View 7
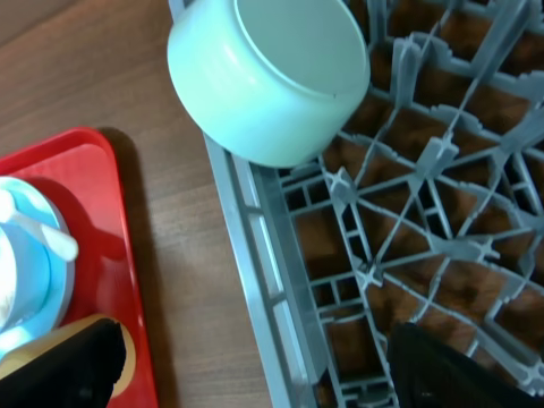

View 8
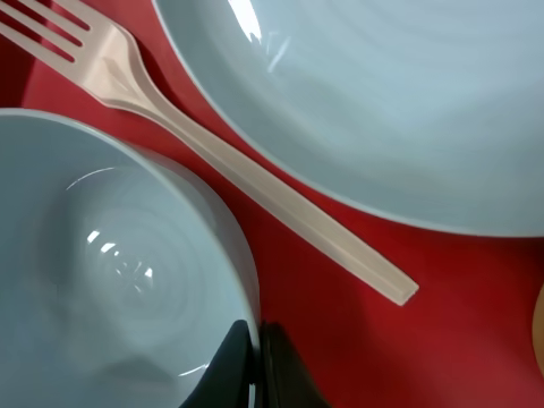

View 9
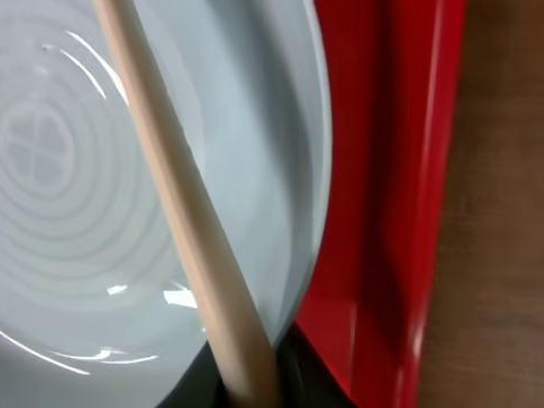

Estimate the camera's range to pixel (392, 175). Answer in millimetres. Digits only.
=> 92
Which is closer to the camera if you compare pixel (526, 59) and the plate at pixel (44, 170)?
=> pixel (526, 59)
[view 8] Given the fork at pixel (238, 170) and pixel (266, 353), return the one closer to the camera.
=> pixel (266, 353)
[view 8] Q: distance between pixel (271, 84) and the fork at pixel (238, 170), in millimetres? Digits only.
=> 30
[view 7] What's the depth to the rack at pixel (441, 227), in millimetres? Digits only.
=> 245
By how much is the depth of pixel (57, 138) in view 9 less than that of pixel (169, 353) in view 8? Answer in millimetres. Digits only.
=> 23
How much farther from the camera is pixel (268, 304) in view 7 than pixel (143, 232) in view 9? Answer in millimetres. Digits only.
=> 80
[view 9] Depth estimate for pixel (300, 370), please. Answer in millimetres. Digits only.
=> 65
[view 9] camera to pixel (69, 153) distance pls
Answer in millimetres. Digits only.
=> 111
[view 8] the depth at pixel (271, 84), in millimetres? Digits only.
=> 110
